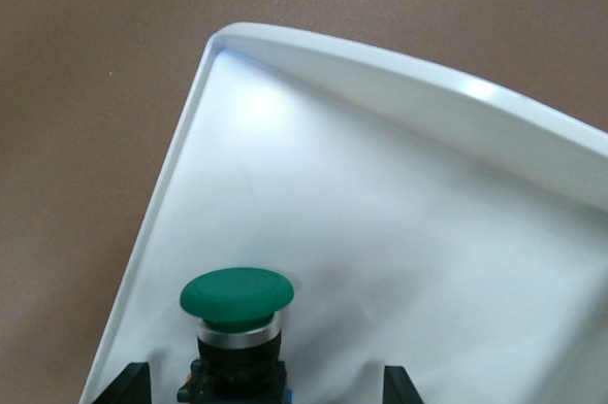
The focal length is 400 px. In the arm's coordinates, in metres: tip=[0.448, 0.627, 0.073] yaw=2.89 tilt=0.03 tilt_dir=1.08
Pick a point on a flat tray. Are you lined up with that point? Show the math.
Flat tray: pixel (397, 219)
Where the gripper would land: (270, 375)
Offset right in the image: about 0.058 m
Offset up in the image: about 0.061 m
Image right, in the arm's axes = (cos(yaw), sin(yaw)) = (cos(2.89), sin(2.89)) = (-0.969, 0.249)
Image up, in the arm's axes = (-sin(yaw), cos(yaw)) = (-0.249, -0.969)
Move = offset right * image right + offset up * image up = 0.058 * (-0.969, 0.249) + 0.061 * (-0.249, -0.969) = (-0.071, -0.045) m
Target = tip + move = (0.448, 0.627) + (-0.071, -0.045) = (0.377, 0.582) m
Distance to move = sqrt((-0.071)^2 + (-0.045)^2) = 0.084 m
Lined up (within 0.02 m)? 0.084 >= 0.02, so no
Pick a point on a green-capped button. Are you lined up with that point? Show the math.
Green-capped button: pixel (238, 379)
Where the gripper would land: (270, 375)
Offset right in the image: about -0.010 m
Offset up in the image: about 0.007 m
Image right, in the arm's axes = (cos(yaw), sin(yaw)) = (cos(2.89), sin(2.89)) = (-0.969, 0.249)
Image up, in the arm's axes = (-sin(yaw), cos(yaw)) = (-0.249, -0.969)
Move = offset right * image right + offset up * image up = -0.010 * (-0.969, 0.249) + 0.007 * (-0.249, -0.969) = (0.008, -0.009) m
Target = tip + move = (0.448, 0.627) + (0.008, -0.009) = (0.456, 0.618) m
Distance to move = sqrt(0.008^2 + (-0.009)^2) = 0.012 m
Lined up (within 0.02 m)? 0.012 < 0.02, so yes
